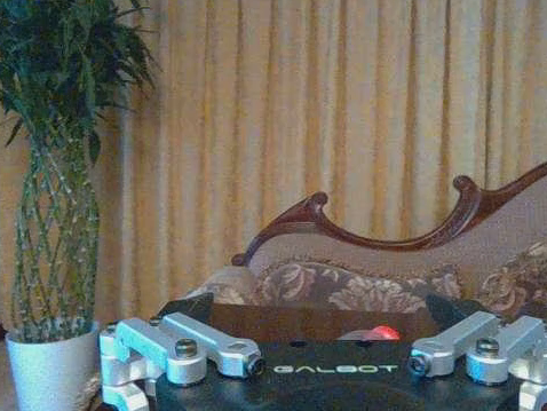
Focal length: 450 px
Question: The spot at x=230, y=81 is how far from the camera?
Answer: 2.34 m

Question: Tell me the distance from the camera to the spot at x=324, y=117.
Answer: 2.26 m

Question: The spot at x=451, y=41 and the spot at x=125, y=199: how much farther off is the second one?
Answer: 0.32 m

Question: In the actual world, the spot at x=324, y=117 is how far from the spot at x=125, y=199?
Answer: 1.14 m

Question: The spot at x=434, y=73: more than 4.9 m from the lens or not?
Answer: no

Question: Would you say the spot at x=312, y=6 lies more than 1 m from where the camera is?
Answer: yes

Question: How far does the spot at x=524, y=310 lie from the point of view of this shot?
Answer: 1.38 m

